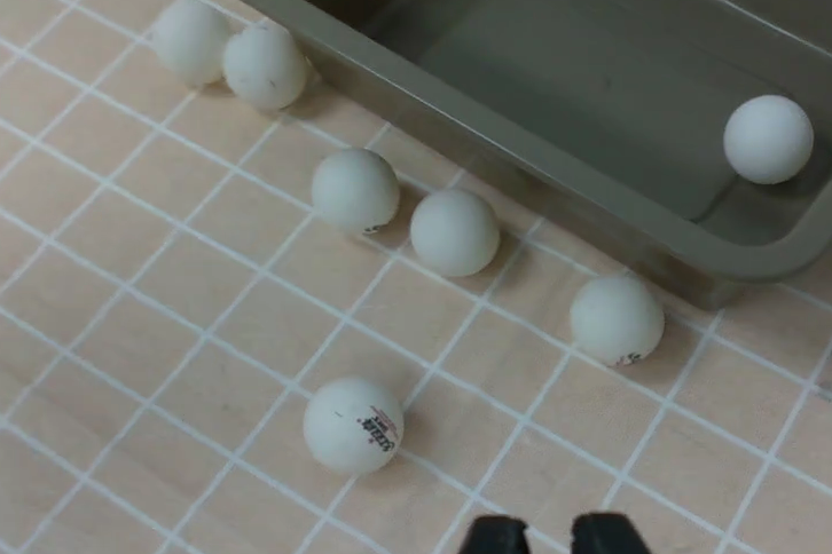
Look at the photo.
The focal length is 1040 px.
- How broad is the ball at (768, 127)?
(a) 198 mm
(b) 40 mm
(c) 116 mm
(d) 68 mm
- (b) 40 mm
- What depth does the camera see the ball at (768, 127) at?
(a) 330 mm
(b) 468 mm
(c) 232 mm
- (b) 468 mm
